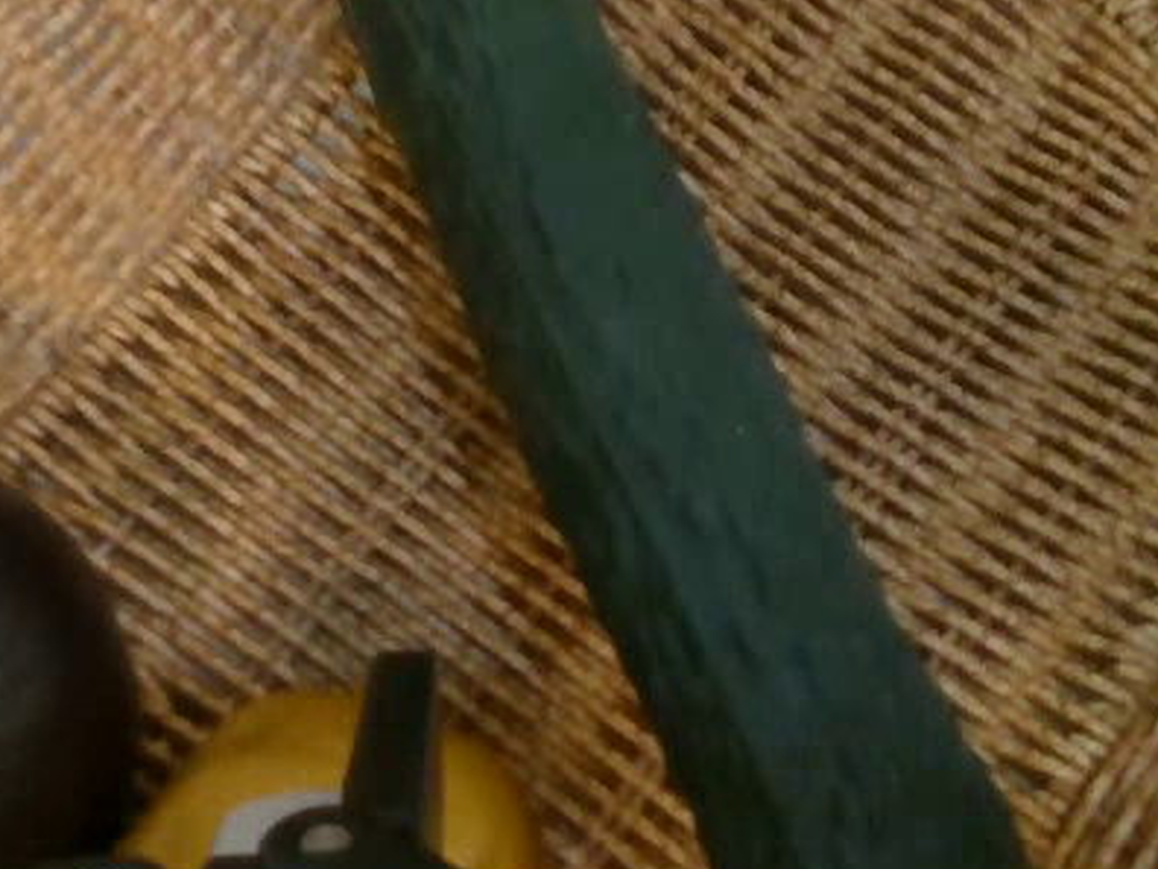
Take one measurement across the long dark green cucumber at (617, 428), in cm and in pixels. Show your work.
Actual span ≈ 3.6 cm
Edge pixels: (534, 469), (768, 355)
Span in the image = sqrt((768 - 534)^2 + (469 - 355)^2) = 260 px
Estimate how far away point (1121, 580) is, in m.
0.283
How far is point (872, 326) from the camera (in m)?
0.300
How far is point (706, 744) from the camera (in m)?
0.224
